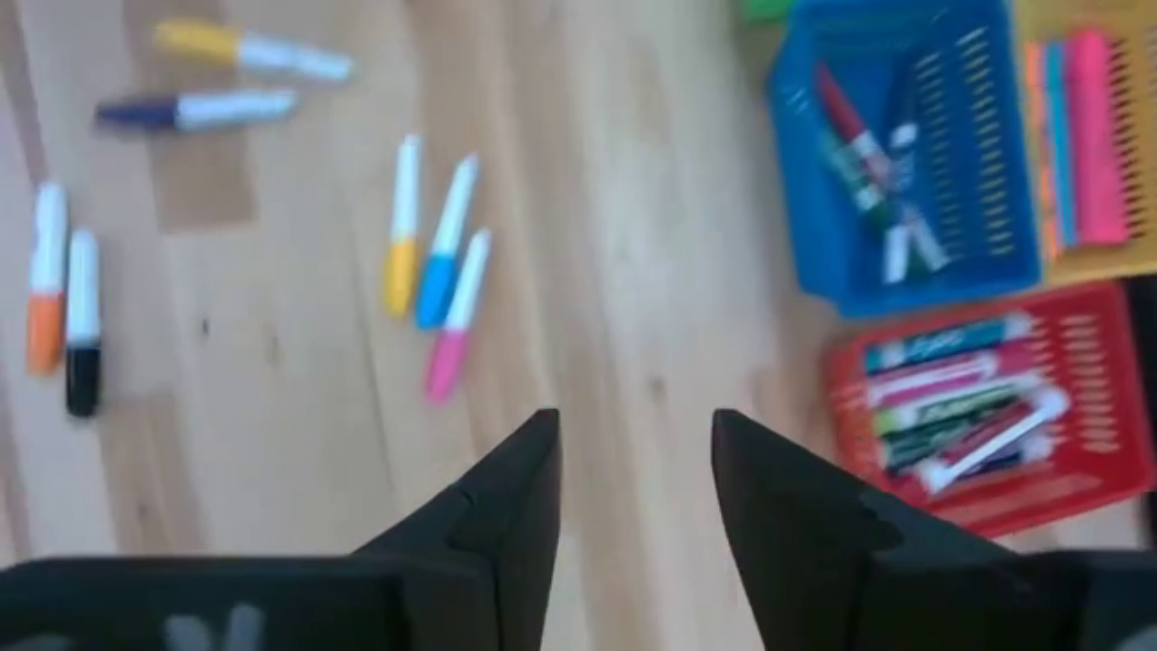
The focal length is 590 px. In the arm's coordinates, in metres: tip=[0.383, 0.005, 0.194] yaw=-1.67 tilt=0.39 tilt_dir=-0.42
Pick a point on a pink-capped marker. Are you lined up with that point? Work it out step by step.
Pink-capped marker: pixel (447, 358)
Going straight down, the gripper lands at: (551, 365)
Offset right in the image ≈ -0.054 m
Offset up in the image ≈ 0.004 m
Image right, in the arm's axes = (cos(yaw), sin(yaw)) = (cos(-1.67), sin(-1.67)) = (-0.099, -0.995)
Image up, in the arm's axes = (-sin(yaw), cos(yaw)) = (0.995, -0.099)
Move = offset right · image right + offset up · image up = -0.054 · (-0.099, -0.995) + 0.004 · (0.995, -0.099) = (0.009, 0.053) m
New position = tip + move = (0.383, 0.005) + (0.009, 0.053) = (0.392, 0.058) m
Length of the move = √(0.009² + 0.053²) = 0.054 m
Lined up (within 0.02 m)? 0.054 ≥ 0.02, so no
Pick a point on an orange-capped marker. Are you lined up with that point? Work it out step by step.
Orange-capped marker: pixel (46, 273)
Going straight down, the gripper lands at: (551, 365)
Offset right in the image ≈ -0.237 m
Offset up in the image ≈ 0.044 m
Image right, in the arm's axes = (cos(yaw), sin(yaw)) = (cos(-1.67), sin(-1.67)) = (-0.099, -0.995)
Image up, in the arm's axes = (-sin(yaw), cos(yaw)) = (0.995, -0.099)
Move = offset right · image right + offset up · image up = -0.237 · (-0.099, -0.995) + 0.044 · (0.995, -0.099) = (0.067, 0.231) m
New position = tip + move = (0.383, 0.005) + (0.067, 0.231) = (0.450, 0.236) m
Length of the move = √(0.067² + 0.231²) = 0.241 m
Lined up (within 0.02 m)? 0.241 ≥ 0.02, so no
